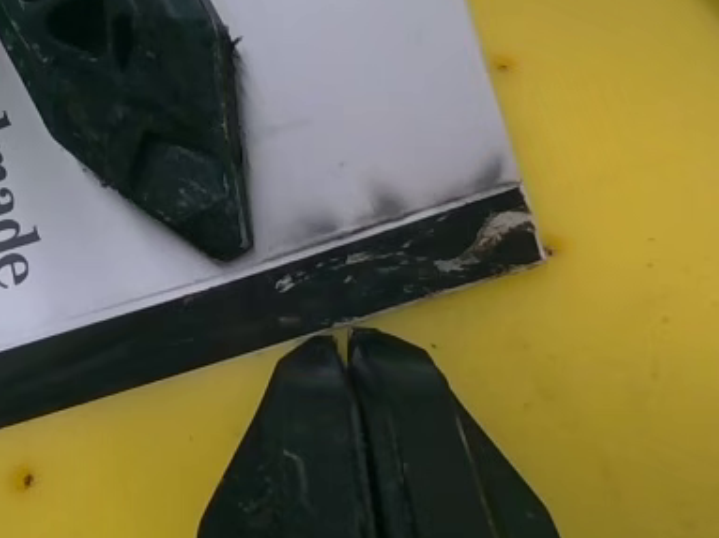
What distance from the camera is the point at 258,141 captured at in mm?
103

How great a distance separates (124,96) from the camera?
97mm

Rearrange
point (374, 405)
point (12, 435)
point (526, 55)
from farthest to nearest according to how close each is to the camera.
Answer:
point (526, 55) > point (12, 435) > point (374, 405)

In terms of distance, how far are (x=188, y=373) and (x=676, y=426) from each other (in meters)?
0.065

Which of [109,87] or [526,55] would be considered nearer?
[109,87]

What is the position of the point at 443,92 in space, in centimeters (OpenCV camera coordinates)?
(1.2, -2.5, 10.6)

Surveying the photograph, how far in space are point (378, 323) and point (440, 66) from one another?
0.124ft

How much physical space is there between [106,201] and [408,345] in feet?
0.158

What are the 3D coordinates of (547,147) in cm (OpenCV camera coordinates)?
(2.8, -1.8, 11.3)

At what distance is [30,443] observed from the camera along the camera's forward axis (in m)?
0.099

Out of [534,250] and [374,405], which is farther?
[534,250]

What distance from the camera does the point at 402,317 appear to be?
103mm

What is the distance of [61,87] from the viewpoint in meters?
0.098

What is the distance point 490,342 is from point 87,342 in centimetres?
5.7

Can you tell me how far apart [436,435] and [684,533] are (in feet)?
0.133

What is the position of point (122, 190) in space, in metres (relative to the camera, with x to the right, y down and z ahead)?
(-0.034, -0.011, 0.101)

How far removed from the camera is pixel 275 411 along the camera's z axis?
0.076 m

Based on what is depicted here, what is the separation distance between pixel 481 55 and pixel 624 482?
2.40 inches

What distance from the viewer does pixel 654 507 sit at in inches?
3.69

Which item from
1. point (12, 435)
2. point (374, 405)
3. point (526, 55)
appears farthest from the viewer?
point (526, 55)

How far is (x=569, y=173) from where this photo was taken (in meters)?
0.112

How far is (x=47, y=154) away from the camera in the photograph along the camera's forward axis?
10.5cm
